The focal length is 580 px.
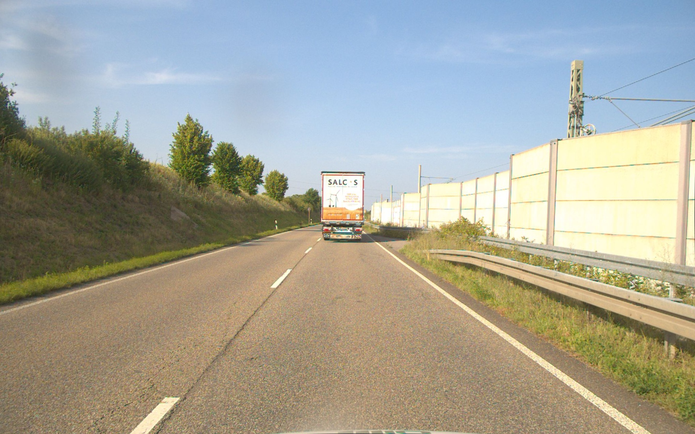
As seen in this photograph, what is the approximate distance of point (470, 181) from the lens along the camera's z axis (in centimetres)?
4254

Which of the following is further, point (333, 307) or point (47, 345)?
point (333, 307)

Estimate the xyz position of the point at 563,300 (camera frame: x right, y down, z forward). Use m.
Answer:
(3.51, 1.39, 9.78)

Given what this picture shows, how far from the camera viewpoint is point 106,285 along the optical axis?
12.3 m

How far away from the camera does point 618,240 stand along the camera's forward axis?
58.7ft

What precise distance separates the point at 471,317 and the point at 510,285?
11.1 feet

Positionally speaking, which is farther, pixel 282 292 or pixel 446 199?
pixel 446 199

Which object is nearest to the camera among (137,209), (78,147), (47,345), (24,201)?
(47,345)

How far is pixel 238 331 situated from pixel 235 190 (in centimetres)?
6265

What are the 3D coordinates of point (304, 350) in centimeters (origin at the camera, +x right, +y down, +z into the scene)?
(-56, 150, 671)

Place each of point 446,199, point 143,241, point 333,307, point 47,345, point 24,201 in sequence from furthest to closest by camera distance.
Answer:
1. point 446,199
2. point 143,241
3. point 24,201
4. point 333,307
5. point 47,345

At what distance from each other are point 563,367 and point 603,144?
14213 mm

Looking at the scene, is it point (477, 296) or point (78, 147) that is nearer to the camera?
point (477, 296)

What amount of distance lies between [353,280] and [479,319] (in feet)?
18.0

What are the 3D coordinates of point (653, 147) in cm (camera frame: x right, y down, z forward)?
(870, -181, 1692)

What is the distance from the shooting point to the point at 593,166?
18.3 metres

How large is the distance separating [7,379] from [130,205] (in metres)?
25.3

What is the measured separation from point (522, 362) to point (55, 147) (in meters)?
23.1

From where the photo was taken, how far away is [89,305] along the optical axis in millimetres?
9693

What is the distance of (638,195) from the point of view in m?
17.3

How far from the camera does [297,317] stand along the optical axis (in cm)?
888

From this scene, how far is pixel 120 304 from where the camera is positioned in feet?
32.2

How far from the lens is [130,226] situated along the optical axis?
25.6 meters
